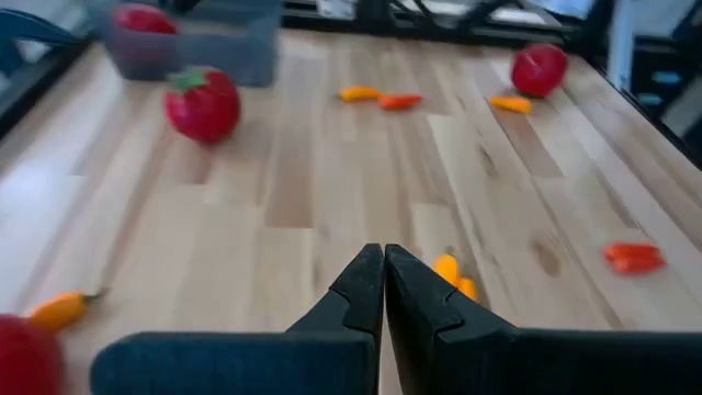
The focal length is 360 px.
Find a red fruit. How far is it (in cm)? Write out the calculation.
Location: (540, 67)
Edges: (530, 94), (547, 44)
Size in the image = √((547 − 530)² + (94 − 44)²) = 53 px
Actual size ≈ 6.5 cm
Distance from the camera = focal length × actual size / size in the image = 360 × 6.5 / 53 = 44.2 cm
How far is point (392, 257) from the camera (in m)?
0.093
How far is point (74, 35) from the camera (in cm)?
40.3
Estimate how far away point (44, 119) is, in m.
0.338
